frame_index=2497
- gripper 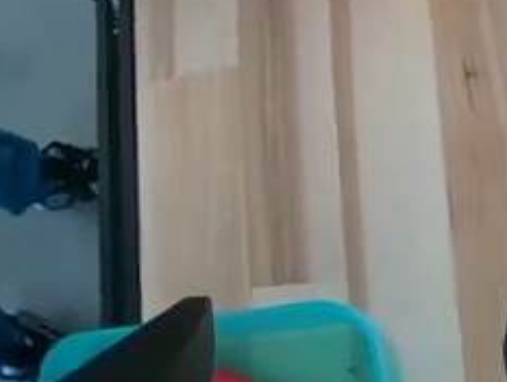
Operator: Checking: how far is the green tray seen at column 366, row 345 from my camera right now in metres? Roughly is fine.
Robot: 0.28
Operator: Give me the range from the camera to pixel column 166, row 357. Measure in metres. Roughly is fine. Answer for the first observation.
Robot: 0.08
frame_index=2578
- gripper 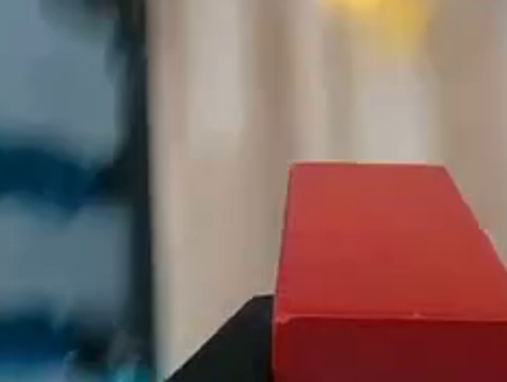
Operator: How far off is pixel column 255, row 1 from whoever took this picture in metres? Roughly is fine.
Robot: 0.36
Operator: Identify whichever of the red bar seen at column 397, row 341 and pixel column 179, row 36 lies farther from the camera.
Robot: pixel column 179, row 36
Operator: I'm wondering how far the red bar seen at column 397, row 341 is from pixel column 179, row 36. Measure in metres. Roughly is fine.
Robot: 0.32
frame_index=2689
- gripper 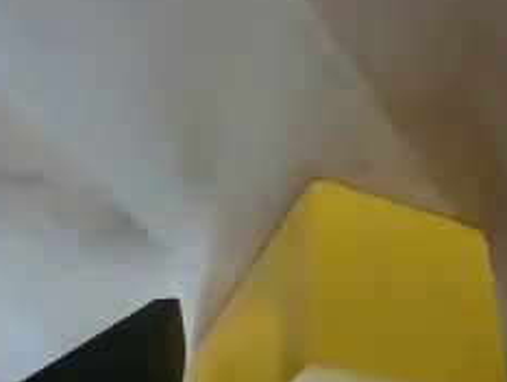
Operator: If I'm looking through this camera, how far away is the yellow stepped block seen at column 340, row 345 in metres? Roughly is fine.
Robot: 0.09
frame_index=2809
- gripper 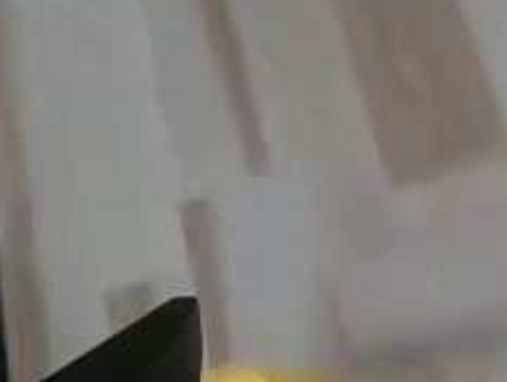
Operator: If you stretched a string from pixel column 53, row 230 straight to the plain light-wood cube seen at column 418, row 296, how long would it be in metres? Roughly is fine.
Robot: 0.17
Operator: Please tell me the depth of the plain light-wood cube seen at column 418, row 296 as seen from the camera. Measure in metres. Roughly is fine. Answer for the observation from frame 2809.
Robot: 0.24
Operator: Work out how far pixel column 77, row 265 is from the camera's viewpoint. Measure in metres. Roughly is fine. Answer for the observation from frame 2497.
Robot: 1.35
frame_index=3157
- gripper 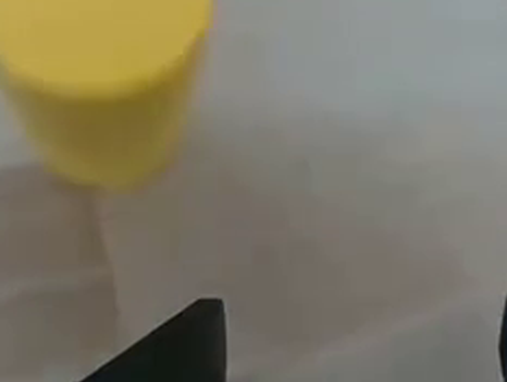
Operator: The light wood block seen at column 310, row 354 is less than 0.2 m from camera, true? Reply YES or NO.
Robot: YES
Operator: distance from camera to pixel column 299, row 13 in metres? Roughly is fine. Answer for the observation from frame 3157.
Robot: 0.15
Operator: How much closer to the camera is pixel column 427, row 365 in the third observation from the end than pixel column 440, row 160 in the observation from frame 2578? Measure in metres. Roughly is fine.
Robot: 0.22
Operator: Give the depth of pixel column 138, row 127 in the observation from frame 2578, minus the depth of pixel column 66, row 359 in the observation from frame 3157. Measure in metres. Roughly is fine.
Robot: 0.24
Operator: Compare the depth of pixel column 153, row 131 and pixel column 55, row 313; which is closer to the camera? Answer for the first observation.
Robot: pixel column 153, row 131
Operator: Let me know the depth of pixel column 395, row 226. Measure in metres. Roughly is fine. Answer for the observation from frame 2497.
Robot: 0.29
